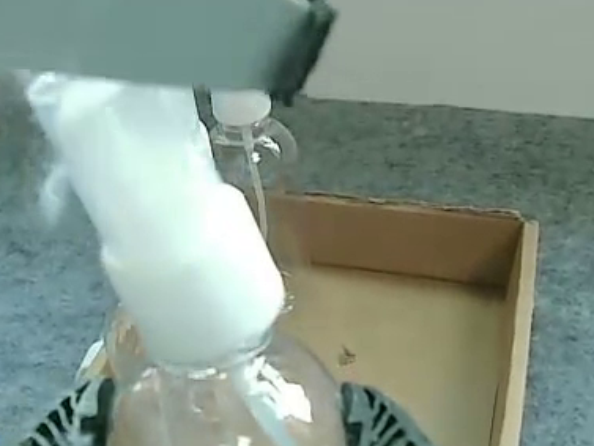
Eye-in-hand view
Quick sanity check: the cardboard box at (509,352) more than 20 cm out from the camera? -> yes
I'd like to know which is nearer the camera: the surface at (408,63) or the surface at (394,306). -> surface at (394,306)
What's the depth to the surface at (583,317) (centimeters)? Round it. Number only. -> 32
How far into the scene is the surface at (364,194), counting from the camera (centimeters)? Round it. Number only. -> 40
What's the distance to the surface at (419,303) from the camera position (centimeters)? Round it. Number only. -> 33
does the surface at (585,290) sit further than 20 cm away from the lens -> yes
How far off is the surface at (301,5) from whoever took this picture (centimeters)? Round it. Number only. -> 9
